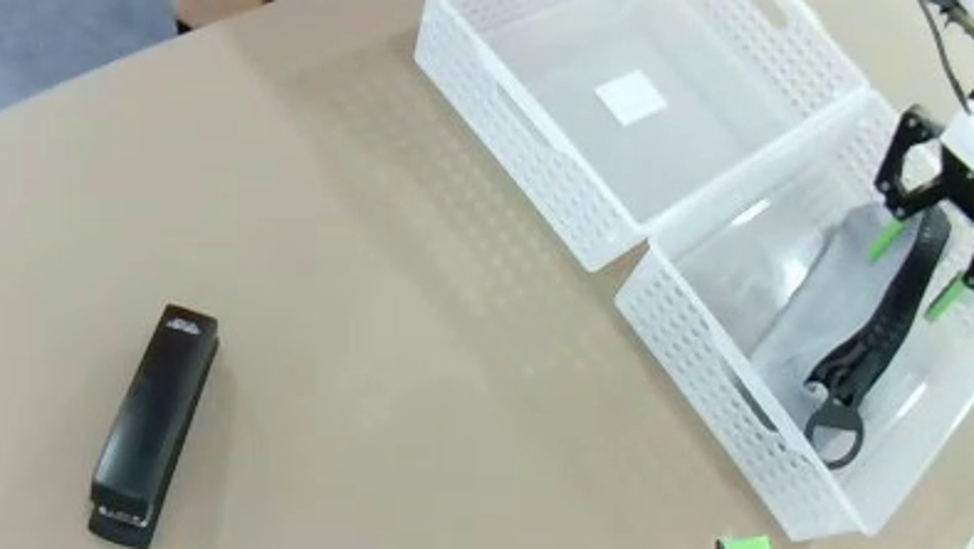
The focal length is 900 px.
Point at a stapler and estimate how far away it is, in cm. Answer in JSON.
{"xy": [154, 429], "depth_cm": 40.1}
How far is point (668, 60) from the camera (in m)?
0.659
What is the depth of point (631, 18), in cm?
66.9
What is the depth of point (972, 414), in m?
0.599
